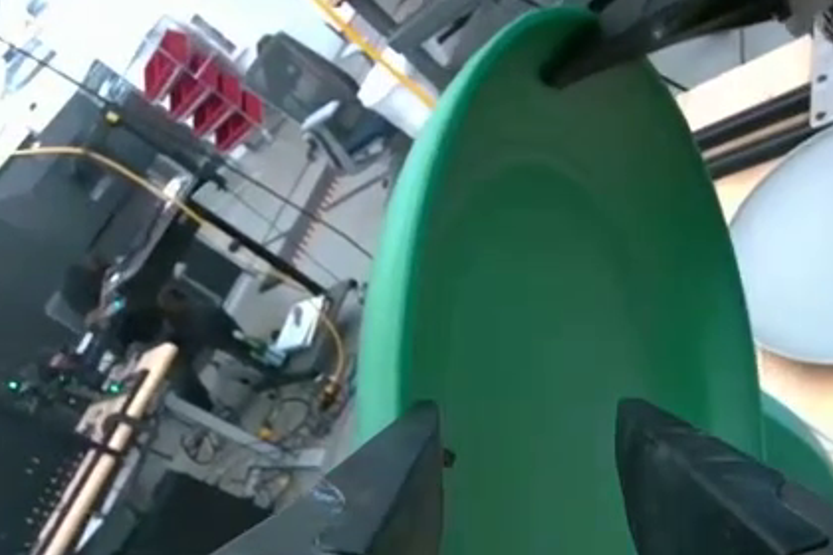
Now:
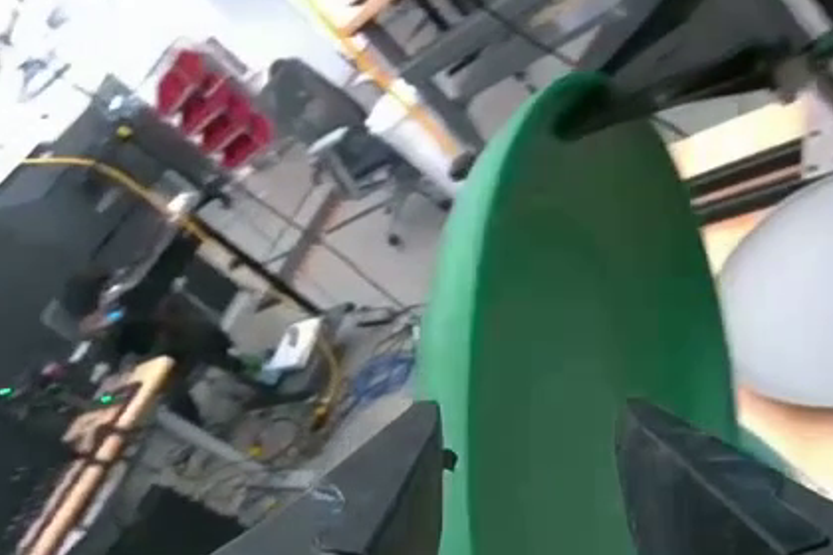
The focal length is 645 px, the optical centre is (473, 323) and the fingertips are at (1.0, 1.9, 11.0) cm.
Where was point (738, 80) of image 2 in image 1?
[746, 9]
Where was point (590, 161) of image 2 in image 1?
[582, 111]
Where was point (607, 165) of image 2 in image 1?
[603, 115]
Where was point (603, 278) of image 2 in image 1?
[613, 239]
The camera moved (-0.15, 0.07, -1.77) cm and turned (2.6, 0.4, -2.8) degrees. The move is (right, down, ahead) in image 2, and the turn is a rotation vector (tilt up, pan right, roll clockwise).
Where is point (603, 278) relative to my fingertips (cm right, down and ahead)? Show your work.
Same point in image 1: (613, 239)
Lens distortion: small
With the camera's turn undone = (613, 239) rotated by (-2.6, -0.4, 2.8) degrees = (611, 275)
Parallax in x = 611 − 603 = 8 px, too small to triangulate
Depth ≈ 26.6 cm
Right of the camera = (x − centre x) × depth / focal length = (603 − 473) × 26.6 / 645 = 5.4 cm
Down from the camera = (y − centre y) × depth / focal length = (278 − 323) × 26.6 / 645 = -1.9 cm
Offset = (right, down, depth) − fingertips = (5.4, -1.9, 26.6) − (1.0, 1.9, 11.0) = (4.4, -3.8, 15.6) cm
Between the fingers? no
